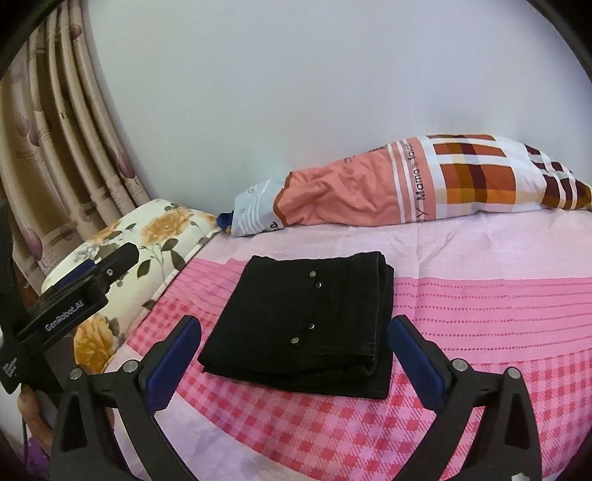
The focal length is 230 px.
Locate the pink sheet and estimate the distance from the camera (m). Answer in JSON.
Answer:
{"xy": [481, 296], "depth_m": 0.233}

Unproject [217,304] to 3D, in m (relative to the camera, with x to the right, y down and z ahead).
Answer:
(-0.147, 0.106, 0.423)

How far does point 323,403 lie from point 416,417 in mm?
109

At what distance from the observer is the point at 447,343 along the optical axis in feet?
0.70

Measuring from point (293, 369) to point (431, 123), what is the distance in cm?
56.3

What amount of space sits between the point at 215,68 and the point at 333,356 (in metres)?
0.74

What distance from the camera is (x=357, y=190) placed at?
1.470 ft

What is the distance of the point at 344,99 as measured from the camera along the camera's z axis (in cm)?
44.7

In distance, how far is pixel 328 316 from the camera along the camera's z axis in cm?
26.1

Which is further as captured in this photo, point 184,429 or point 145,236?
point 145,236

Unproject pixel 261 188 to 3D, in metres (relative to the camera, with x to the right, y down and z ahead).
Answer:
(-0.085, -0.166, 0.598)

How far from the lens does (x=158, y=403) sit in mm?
62

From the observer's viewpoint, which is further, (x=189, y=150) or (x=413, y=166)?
(x=189, y=150)

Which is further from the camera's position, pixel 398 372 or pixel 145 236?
pixel 145 236

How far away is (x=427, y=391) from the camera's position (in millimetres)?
64

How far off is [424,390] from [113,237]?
31.74 inches

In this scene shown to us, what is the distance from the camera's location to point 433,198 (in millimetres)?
360

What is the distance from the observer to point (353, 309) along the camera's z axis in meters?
0.25
